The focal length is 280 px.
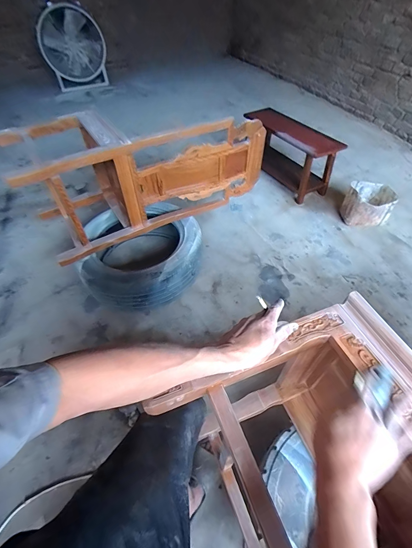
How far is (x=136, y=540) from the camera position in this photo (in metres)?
0.415

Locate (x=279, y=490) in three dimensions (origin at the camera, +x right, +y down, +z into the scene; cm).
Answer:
(17.5, 52.3, 70.5)

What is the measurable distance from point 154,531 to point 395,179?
83.66 inches

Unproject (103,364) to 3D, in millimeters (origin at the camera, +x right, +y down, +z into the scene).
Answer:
(-124, 108, 336)

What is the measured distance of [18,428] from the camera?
25.4 centimetres

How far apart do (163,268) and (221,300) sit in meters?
0.316

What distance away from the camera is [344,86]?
89.13 inches

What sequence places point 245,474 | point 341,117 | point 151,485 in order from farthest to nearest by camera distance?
point 341,117
point 151,485
point 245,474

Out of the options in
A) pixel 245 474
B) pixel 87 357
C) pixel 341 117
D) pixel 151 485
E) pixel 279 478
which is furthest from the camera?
pixel 341 117

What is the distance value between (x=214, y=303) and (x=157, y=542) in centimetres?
89.4

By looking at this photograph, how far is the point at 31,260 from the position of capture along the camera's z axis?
1.482 m

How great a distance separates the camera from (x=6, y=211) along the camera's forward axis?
1.708 m

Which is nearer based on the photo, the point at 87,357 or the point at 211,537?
the point at 87,357

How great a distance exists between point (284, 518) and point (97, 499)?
45.8cm

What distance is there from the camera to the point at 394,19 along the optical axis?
177.5 centimetres

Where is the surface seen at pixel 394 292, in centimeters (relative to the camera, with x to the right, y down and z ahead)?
(80.6, 7.7, 123.2)

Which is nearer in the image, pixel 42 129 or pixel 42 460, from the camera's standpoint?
pixel 42 460

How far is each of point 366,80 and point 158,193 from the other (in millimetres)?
2030

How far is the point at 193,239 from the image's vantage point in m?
1.238

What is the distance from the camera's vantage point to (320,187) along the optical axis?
5.444 feet

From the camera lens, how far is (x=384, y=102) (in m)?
2.054

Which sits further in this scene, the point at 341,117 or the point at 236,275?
the point at 341,117

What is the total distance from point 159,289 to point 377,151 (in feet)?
6.249
